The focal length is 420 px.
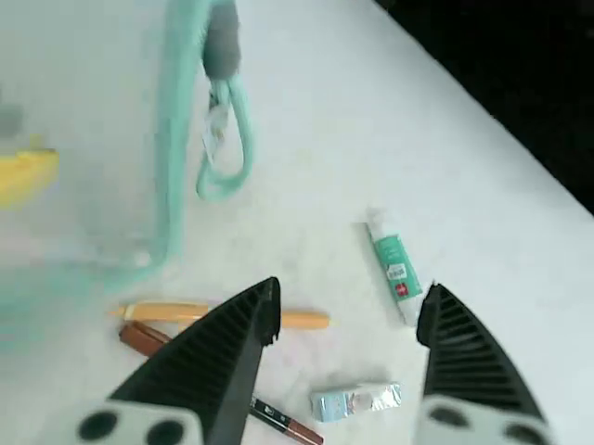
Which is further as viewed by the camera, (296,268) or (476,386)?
(296,268)

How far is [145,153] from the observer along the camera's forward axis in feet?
0.99

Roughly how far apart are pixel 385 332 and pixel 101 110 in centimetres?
26.0

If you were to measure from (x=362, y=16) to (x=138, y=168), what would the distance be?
0.27 m

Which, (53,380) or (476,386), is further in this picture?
(53,380)

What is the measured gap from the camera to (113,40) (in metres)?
0.32

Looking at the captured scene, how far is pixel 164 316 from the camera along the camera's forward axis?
268 millimetres

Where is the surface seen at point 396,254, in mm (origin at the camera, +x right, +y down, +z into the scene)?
(70, 25, 323)

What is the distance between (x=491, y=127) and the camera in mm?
417

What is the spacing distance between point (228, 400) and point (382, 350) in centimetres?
23.4

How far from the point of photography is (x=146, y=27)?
33.5 centimetres

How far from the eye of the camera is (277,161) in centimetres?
32.9

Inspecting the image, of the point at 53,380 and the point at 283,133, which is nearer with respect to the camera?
the point at 53,380

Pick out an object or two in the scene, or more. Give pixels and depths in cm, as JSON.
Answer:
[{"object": "small pale-blue packet", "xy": [357, 401], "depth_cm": 28.5}, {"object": "glue stick", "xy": [394, 269], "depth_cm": 32.2}]

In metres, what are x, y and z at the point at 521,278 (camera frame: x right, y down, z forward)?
(0.187, 0.049, 0.365)

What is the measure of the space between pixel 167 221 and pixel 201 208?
0.03 meters

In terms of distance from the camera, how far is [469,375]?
9.2 cm

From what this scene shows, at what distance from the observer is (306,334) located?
0.951ft
